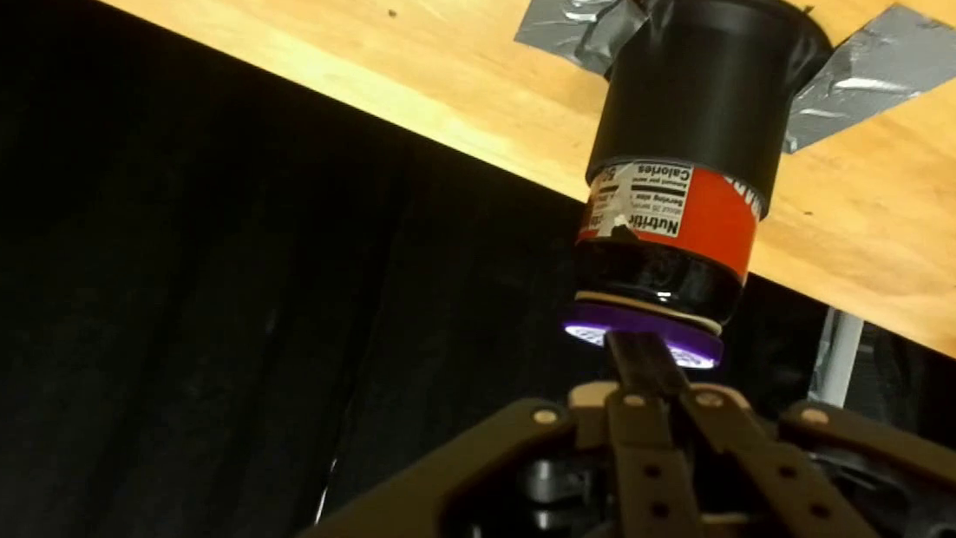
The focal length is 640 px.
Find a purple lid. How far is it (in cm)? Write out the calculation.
Position in the image: (594, 318)
Edges: (568, 314), (722, 353)
Apparent size = sqrt((722 - 568)^2 + (353 - 314)^2) = 159 px
Real size: about 6.3 cm
Depth = focal length * real size / apparent size = 640 * 6.3 / 159 = 25.4 cm
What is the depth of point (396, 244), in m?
0.722
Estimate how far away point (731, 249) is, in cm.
24.6
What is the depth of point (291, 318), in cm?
66.4
